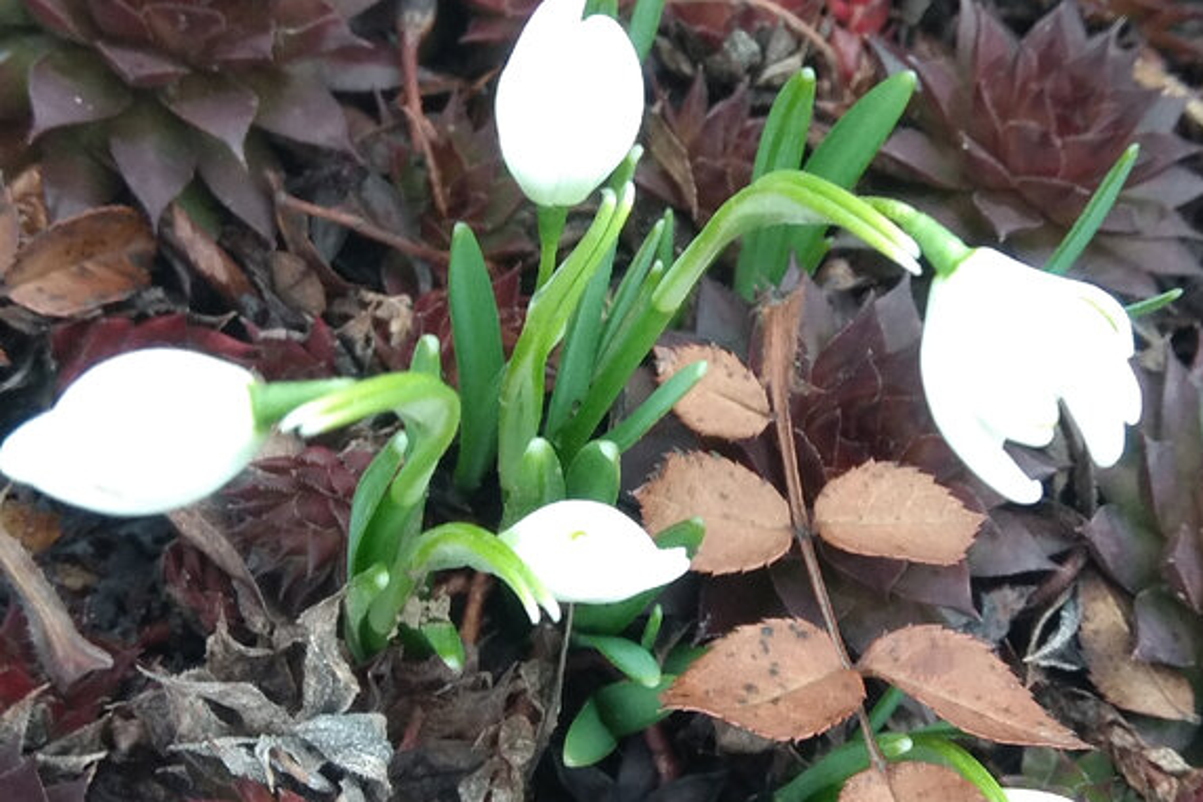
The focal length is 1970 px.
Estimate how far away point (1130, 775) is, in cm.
26.0
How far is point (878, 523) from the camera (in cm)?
21.2
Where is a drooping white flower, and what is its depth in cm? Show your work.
Location: (139, 434)
Endpoints: (1, 466), (251, 407)
Span in the image = √((251 − 1)² + (466 − 407)²) = 257 px
Physical span ≈ 2.2 cm
Distance from the camera = focal length × physical span / span in the image = 1970 × 2.2 / 257 = 16.9 cm
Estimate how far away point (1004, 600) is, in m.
0.270
